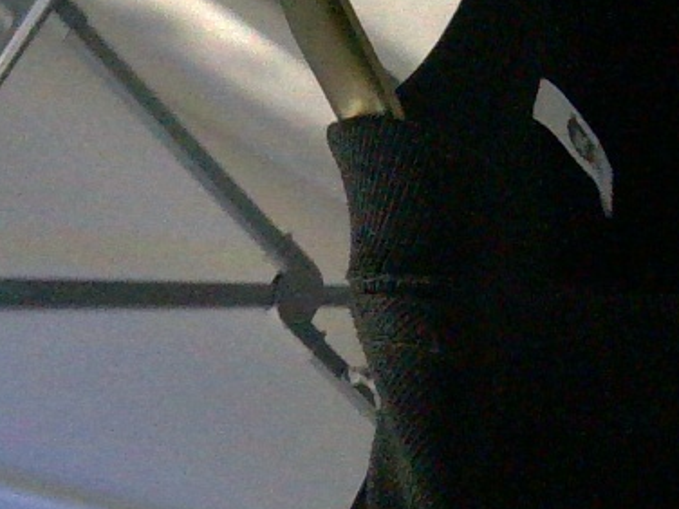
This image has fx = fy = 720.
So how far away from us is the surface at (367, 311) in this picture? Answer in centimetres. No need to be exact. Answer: ~7 cm
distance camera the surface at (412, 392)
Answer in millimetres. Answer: ~71 mm
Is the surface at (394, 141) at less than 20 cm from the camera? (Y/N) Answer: Y
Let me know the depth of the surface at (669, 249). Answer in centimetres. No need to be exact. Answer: ~19 cm
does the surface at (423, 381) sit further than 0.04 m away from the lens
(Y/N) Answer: Y
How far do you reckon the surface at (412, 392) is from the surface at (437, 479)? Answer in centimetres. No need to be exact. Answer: ~1 cm
